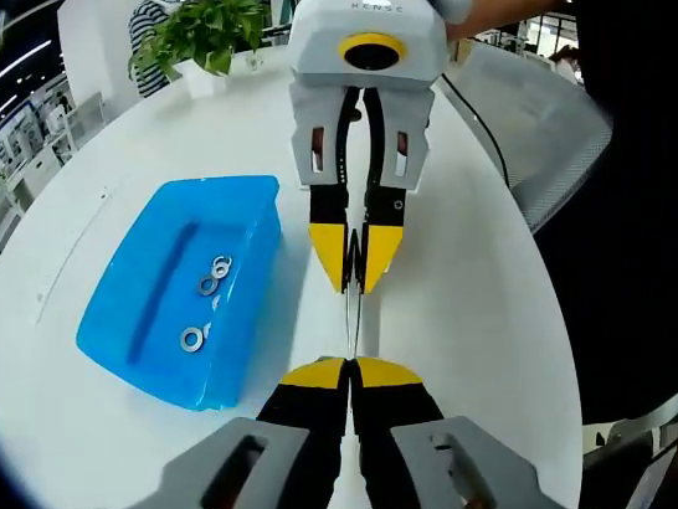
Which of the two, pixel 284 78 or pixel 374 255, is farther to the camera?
pixel 284 78

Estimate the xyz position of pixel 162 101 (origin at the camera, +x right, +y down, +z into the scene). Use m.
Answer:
(-0.637, -0.528, 0.652)

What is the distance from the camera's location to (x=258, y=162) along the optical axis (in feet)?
0.997

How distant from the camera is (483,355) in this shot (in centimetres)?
14.8

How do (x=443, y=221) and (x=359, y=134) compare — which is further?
(x=359, y=134)

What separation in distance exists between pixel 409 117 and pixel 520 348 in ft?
0.569

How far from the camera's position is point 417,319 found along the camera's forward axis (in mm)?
170

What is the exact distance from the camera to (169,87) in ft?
2.737

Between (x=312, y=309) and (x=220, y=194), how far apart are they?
12.3 centimetres

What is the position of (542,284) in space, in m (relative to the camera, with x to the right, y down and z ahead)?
(0.175, 0.029, 0.176)

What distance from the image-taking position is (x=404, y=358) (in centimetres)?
15.4

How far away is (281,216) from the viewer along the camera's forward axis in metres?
0.239

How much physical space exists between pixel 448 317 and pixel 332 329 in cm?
8.1

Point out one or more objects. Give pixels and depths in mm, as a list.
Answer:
- tweezers (352, 319): 173 mm
- container (145, 314): 169 mm

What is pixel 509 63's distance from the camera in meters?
0.308

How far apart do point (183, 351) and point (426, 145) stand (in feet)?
0.692

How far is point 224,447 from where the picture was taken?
0.155ft

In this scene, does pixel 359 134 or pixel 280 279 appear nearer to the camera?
pixel 280 279
